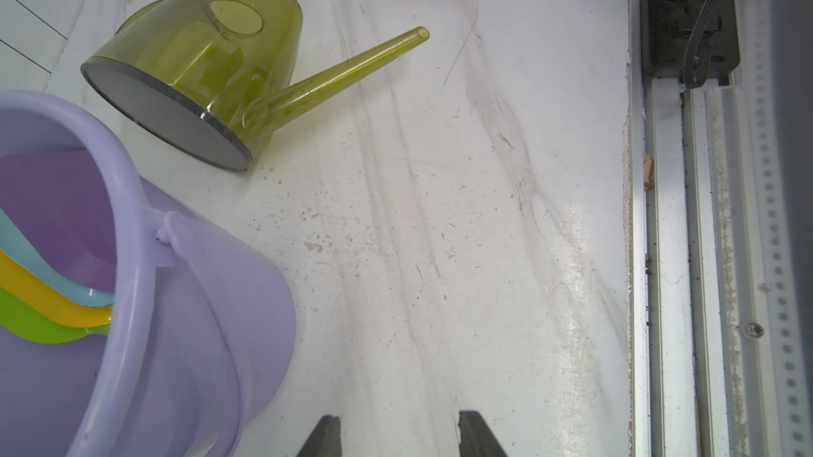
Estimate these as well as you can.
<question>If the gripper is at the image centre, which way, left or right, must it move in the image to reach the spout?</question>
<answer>Left.</answer>
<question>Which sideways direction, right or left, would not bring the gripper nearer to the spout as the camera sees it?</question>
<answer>Right.</answer>
